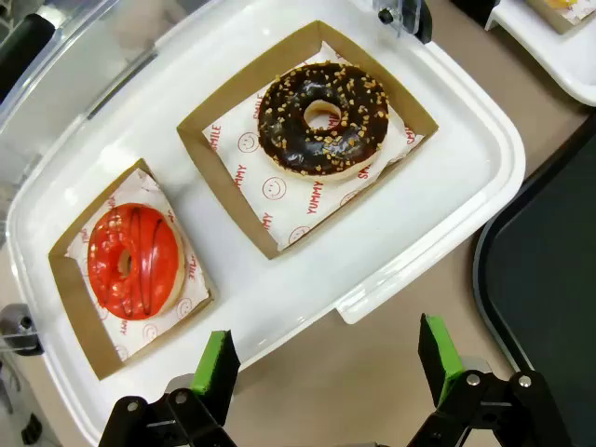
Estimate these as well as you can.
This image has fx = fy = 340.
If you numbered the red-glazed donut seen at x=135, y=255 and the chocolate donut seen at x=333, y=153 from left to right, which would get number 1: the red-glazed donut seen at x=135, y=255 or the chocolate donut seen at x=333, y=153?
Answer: the red-glazed donut
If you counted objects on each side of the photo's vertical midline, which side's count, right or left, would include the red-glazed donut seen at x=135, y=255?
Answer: left
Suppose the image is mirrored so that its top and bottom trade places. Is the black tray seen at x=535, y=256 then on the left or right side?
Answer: right
